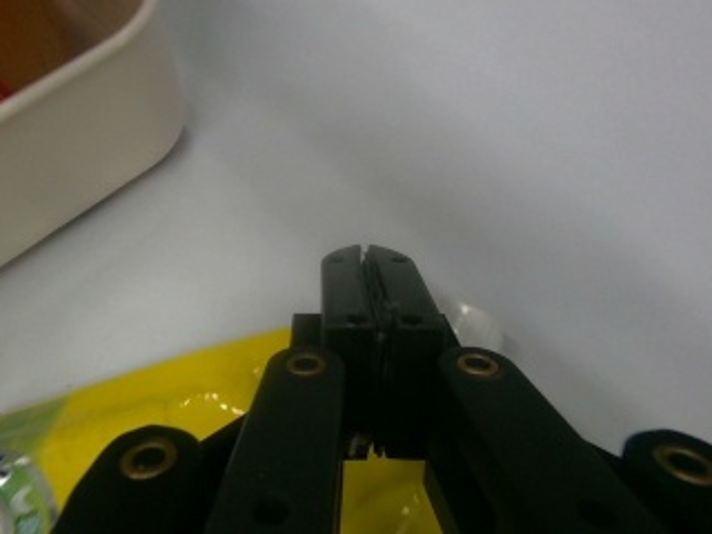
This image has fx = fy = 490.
* **relative depth the spot at (x=434, y=23) wrt the spot at (x=588, y=321):** 53mm.
* **camera range to the spot at (x=646, y=243):** 141mm.
* **the spot at (x=379, y=492) distance from lens:** 83mm.
* **the spot at (x=16, y=72) depth from viewpoint:** 101mm.
* **farther of the spot at (x=535, y=172) and the spot at (x=139, y=408):** The spot at (x=535, y=172).
* **distance from the spot at (x=588, y=321) to the spot at (x=646, y=243):** 31mm.
* **3D distance between the spot at (x=139, y=408) and the spot at (x=16, y=72):** 79mm.
